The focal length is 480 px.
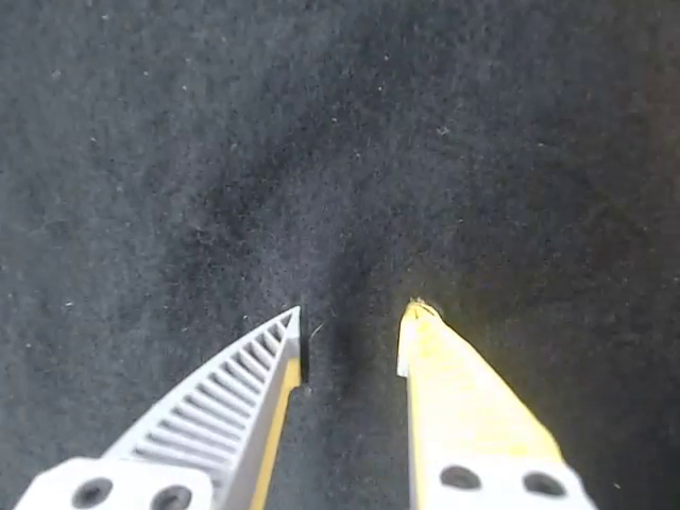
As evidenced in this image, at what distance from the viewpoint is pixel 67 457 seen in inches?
5.90

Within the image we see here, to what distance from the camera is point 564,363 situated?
128 mm

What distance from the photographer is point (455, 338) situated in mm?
110

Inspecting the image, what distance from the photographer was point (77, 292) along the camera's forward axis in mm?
144

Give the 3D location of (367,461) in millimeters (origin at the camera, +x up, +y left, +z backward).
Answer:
(-61, -11, -139)

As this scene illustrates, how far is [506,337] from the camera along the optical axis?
0.129 m

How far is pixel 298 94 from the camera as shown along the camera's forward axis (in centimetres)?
13.0

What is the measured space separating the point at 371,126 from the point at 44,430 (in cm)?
13.5

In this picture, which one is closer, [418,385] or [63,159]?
[418,385]

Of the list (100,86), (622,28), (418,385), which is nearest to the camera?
(418,385)

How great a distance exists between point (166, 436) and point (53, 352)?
84 millimetres

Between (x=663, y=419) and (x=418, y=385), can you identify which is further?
(x=663, y=419)

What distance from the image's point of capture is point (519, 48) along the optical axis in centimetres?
12.2

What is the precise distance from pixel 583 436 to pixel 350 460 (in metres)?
0.063

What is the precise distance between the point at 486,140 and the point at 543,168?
0.053ft

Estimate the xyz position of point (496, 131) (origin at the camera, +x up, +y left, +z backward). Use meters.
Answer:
(0.030, -0.043, -0.124)

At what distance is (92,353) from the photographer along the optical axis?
144 mm

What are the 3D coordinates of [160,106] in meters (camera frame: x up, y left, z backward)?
(0.040, 0.047, -0.136)

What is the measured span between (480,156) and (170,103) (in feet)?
0.282

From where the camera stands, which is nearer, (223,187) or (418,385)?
(418,385)

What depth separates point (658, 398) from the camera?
4.94 inches

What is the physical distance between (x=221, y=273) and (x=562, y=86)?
0.336 feet

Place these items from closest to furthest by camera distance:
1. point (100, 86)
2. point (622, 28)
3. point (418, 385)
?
point (418, 385) < point (622, 28) < point (100, 86)
